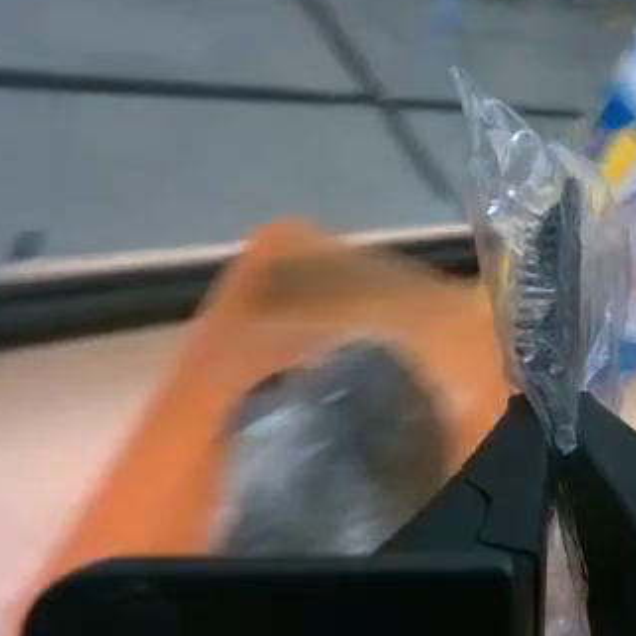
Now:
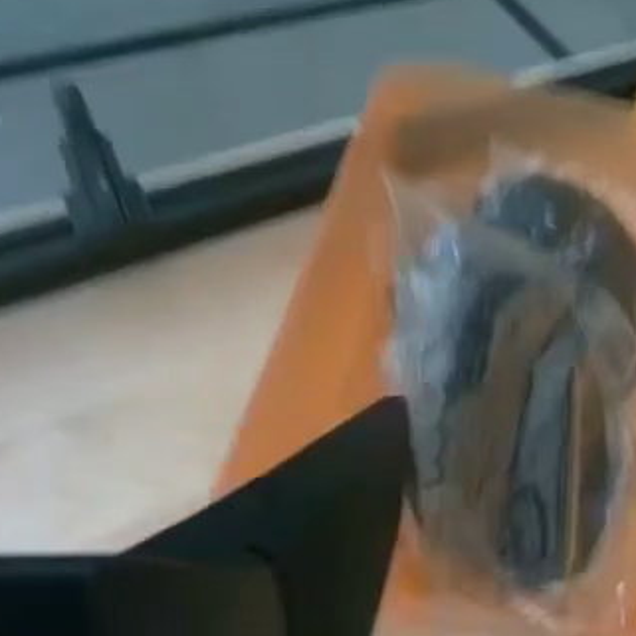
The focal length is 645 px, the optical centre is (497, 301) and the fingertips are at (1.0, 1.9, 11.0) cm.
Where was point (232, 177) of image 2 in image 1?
[87, 285]
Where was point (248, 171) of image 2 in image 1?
[104, 282]
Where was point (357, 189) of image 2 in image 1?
[212, 333]
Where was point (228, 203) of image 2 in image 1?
[77, 311]
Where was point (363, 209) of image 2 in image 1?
[219, 350]
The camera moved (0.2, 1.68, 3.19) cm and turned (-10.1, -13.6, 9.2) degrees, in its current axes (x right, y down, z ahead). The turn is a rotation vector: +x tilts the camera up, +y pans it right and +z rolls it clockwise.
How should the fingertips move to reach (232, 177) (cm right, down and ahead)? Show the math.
In image 1: (87, 285)
Lens distortion: small
Without the rotation = (87, 285) rotated by (10.1, 13.6, -9.2) degrees = (267, 226)
Parallax in y = 226 - 177 = 49 px
Pixels from centre = 226 - 301 = -75 px
Depth = (focal length · move down - pixels from centre · move ahead) / parallax = (645 · 1.68 - (-75) · 3.19) / 49 = (1083.6 - (-239.25)) / 49 = 1322.85 / 49 = 27.0 cm
Right of the camera = (x - centre x) · depth / focal length = (232 - 497) · 27.0 / 645 = -11.1 cm
Down from the camera = (y - centre y) · depth / focal length = (177 - 301) · 27.0 / 645 = -5.2 cm
Offset = (right, down, depth) - fingertips = (-11.1, -5.2, 27.0) - (1.0, 1.9, 11.0) = (-12.1, -7.1, 16.0) cm
Would the fingertips close on that exact spot? no
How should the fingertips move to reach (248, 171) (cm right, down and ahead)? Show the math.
In image 1: (104, 282)
Lens distortion: small
Without the rotation = (104, 282) rotated by (10.1, 13.6, -9.2) degrees = (280, 221)
Parallax in y = 221 - 171 = 50 px
Pixels from centre = 221 - 301 = -80 px
Depth = (focal length · move down - pixels from centre · move ahead) / parallax = (645 · 1.68 - (-80) · 3.19) / 50 = (1083.6 - (-255.2)) / 50 = 1338.8 / 50 = 26.8 cm
Right of the camera = (x - centre x) · depth / focal length = (248 - 497) · 26.8 / 645 = -10.3 cm
Down from the camera = (y - centre y) · depth / focal length = (171 - 301) · 26.8 / 645 = -5.4 cm
Offset = (right, down, depth) - fingertips = (-10.3, -5.4, 26.8) - (1.0, 1.9, 11.0) = (-11.3, -7.3, 15.8) cm
Would the fingertips close on that exact spot? no
